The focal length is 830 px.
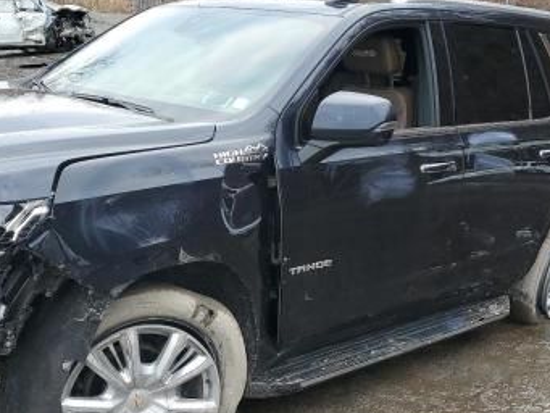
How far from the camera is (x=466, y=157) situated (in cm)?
420

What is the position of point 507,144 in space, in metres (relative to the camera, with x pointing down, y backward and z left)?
(-0.32, -4.49, -1.21)

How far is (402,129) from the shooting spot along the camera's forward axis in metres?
3.95

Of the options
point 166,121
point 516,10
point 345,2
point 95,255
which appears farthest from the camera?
point 516,10

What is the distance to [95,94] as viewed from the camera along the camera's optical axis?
3.82 metres

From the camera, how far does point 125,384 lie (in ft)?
9.99

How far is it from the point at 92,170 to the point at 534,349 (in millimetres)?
3265

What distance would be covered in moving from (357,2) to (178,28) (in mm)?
916

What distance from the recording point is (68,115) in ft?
10.9

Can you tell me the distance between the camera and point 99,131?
3029 mm

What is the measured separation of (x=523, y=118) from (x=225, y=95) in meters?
1.91

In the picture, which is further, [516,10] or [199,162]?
[516,10]

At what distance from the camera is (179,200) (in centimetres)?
298

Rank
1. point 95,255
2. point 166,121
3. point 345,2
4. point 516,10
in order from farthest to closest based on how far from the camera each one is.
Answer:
1. point 516,10
2. point 345,2
3. point 166,121
4. point 95,255

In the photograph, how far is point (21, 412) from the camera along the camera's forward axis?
274 centimetres

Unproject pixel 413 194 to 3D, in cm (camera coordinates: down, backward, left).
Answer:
(-6, -391, -64)

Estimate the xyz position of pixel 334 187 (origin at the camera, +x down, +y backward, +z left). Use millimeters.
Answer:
(-77, -3510, -247)

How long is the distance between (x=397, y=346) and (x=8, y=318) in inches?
81.3

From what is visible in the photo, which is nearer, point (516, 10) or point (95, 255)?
point (95, 255)

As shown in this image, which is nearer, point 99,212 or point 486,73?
point 99,212

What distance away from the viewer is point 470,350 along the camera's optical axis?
4938 mm

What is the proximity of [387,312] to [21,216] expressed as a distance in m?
2.02

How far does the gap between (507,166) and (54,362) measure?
2.72 meters
